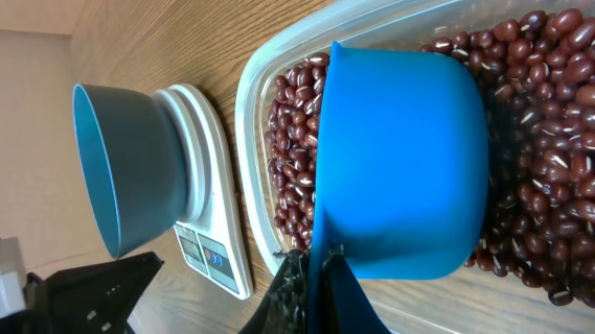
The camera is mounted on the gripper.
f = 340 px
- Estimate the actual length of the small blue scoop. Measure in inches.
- 2.8 inches
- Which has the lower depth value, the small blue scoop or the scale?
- The small blue scoop
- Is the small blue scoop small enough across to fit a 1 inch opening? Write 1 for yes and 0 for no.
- 0
